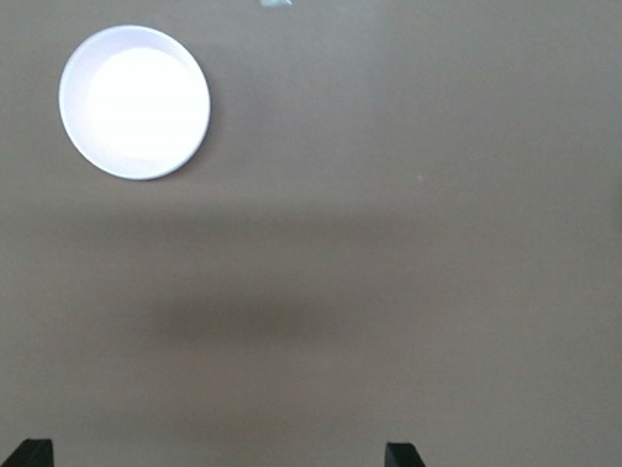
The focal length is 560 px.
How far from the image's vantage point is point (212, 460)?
569 millimetres

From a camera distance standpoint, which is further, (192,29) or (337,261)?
(337,261)

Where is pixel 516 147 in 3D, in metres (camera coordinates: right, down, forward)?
(0.183, -0.077, 0.521)

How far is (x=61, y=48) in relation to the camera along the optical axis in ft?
1.51

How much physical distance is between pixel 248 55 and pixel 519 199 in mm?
277

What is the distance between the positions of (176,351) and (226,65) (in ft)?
0.89

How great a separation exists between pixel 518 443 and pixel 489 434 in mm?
33

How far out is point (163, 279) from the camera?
51.9 cm

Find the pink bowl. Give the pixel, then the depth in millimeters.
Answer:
[135,103], 476 millimeters

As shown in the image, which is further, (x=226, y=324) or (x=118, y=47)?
(x=226, y=324)

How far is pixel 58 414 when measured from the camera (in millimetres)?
540

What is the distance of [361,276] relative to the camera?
53.6 cm

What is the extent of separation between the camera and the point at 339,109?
0.50 meters

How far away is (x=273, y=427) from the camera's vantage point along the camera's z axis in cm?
56.6

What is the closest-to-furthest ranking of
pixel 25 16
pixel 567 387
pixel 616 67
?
pixel 25 16
pixel 616 67
pixel 567 387

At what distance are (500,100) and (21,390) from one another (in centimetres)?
53.0

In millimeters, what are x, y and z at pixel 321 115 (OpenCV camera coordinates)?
(8, -103, 497)

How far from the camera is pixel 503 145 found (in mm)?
520
